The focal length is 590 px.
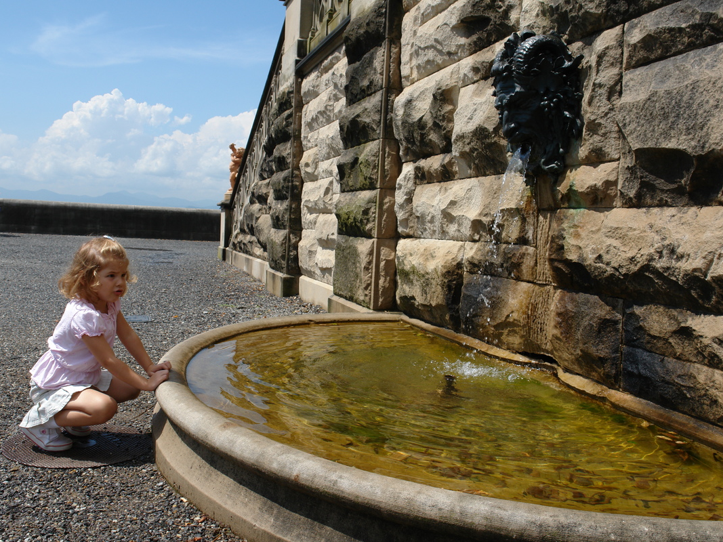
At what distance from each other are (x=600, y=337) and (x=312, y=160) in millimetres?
5219

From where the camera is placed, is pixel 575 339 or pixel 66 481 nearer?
pixel 66 481

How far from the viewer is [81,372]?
2.73m

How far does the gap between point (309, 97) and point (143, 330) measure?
3.86 metres

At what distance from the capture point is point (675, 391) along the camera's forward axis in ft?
8.37

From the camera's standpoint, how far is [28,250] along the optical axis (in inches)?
520

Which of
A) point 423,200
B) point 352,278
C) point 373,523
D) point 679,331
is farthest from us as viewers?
point 352,278

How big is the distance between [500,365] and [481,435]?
4.03 feet

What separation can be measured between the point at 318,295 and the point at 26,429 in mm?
4449

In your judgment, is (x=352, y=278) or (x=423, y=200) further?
(x=352, y=278)

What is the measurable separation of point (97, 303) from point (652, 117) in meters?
2.67

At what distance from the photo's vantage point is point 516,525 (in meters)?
1.52

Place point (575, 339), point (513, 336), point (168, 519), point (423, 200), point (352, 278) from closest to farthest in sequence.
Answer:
point (168, 519) < point (575, 339) < point (513, 336) < point (423, 200) < point (352, 278)

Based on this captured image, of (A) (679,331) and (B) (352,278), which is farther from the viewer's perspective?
(B) (352,278)

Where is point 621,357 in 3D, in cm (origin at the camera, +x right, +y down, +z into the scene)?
(126, 42, 284)

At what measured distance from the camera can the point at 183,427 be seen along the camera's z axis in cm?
226

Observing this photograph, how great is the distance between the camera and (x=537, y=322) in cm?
349

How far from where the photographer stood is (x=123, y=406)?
3.44 m

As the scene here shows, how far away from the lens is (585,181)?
120 inches

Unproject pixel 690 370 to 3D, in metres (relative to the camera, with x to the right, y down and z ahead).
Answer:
(1.39, 0.42, 2.49)

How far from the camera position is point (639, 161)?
2.68 m

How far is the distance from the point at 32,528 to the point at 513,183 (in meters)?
3.00

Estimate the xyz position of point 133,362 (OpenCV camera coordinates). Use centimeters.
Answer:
(-169, 68, 436)
